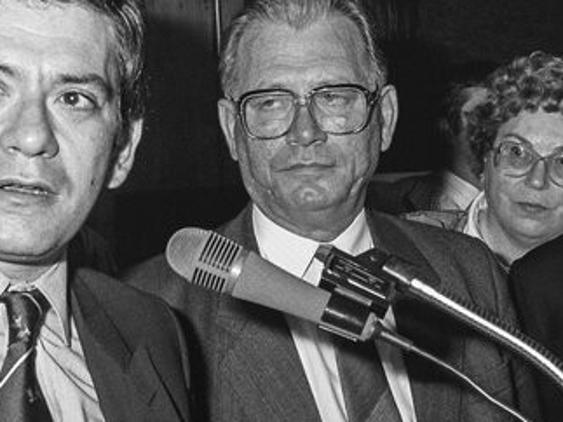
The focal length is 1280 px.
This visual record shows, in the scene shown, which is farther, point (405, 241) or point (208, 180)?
point (208, 180)

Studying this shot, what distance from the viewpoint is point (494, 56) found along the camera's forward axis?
261 inches

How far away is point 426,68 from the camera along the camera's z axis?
6272mm

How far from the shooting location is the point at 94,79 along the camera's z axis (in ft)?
5.47

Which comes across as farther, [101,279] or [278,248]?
[278,248]

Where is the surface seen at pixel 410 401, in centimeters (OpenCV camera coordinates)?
(23, 34, 228)

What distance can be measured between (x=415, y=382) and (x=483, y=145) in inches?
45.9

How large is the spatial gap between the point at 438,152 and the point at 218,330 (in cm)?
391

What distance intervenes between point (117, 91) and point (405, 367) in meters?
0.87

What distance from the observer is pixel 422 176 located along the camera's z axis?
204 inches

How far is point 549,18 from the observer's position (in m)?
6.95

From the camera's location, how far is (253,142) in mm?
2425

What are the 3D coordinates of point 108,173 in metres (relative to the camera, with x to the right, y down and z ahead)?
(-0.23, -0.05, 1.74)

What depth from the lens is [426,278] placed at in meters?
1.23

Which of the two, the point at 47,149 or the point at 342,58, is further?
the point at 342,58

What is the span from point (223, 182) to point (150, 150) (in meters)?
0.38

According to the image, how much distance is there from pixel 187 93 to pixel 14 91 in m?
4.11

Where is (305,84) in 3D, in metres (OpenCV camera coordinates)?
(0.05, -0.24, 2.43)

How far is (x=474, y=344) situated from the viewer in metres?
2.42

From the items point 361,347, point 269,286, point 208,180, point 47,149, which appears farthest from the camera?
point 208,180

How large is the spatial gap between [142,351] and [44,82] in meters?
0.39

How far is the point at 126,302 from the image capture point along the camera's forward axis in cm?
187

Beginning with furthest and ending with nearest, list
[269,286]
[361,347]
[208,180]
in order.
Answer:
[208,180], [361,347], [269,286]
